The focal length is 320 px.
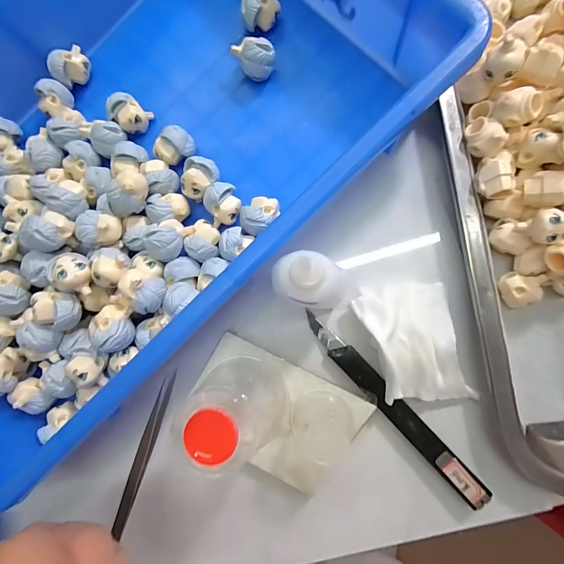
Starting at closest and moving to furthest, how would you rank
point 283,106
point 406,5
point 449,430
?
point 406,5 → point 449,430 → point 283,106

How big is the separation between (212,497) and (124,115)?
27.0 cm

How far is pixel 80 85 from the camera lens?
250mm

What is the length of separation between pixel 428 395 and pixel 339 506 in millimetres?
94

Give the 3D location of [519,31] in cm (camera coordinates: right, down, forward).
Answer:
(14.9, -15.7, 20.1)

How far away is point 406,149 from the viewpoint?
0.221 meters

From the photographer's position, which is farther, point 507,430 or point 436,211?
point 436,211

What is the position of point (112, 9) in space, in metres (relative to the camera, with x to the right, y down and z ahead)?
(-0.130, -0.210, 0.246)

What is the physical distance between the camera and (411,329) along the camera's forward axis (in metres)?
0.201

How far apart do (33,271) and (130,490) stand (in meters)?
0.159

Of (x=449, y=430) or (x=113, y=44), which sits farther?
(x=113, y=44)

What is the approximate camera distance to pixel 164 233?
19.9 cm

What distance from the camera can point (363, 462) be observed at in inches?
8.21

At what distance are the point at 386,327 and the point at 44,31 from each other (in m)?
0.309

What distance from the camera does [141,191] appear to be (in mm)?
202

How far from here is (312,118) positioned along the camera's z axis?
23.0 centimetres

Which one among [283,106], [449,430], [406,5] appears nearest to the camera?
[406,5]

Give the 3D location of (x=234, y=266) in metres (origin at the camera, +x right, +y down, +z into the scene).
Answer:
(-0.024, -0.008, 0.165)

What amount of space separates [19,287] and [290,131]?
0.692ft

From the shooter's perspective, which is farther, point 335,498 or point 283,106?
point 283,106

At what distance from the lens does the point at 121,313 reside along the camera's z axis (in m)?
0.196

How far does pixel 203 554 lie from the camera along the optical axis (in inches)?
8.29

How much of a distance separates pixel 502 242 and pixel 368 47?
159 millimetres
